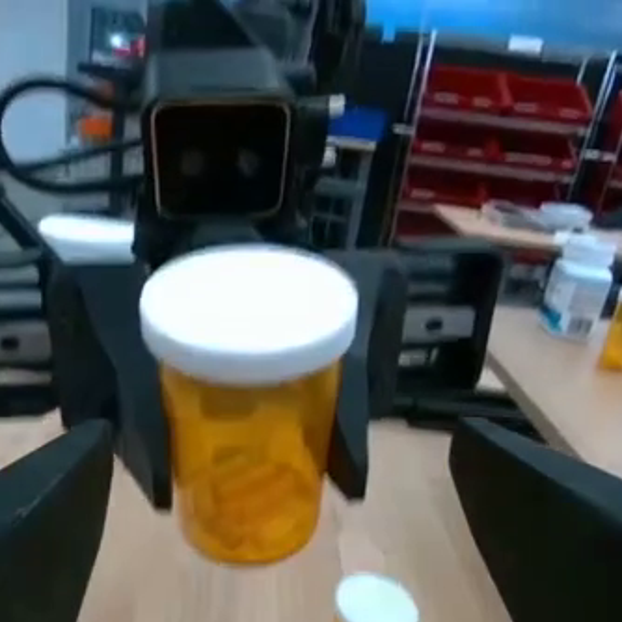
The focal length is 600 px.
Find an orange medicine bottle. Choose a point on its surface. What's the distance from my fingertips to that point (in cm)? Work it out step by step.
Where the fingertips would meet: pixel (280, 441), depth ≈ 10.9 cm
Orange medicine bottle: pixel (246, 304), depth ≈ 12.6 cm
Ahead = object depth − fingertip depth = 12.6 − 10.9 = 1.7 cm
Right of the fingertips ≈ -0.5 cm
Down from the fingertips ≈ -2.6 cm
Total distance = √(ahead² + right² + down²) = √(1.7² + (-0.5)² + (-2.6)²) = 3.1 cm
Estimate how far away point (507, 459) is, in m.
0.09
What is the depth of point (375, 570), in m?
0.44
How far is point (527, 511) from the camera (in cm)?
8.3
